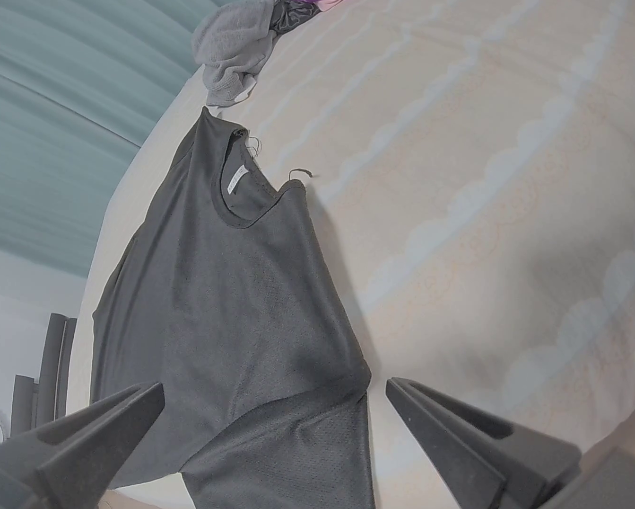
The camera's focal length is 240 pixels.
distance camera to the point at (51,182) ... 1067 mm
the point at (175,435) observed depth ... 165 mm
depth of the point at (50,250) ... 1410 mm
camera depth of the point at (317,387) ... 120 mm
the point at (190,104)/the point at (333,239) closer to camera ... the point at (333,239)
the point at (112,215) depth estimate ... 833 mm
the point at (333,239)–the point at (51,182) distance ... 2150 mm
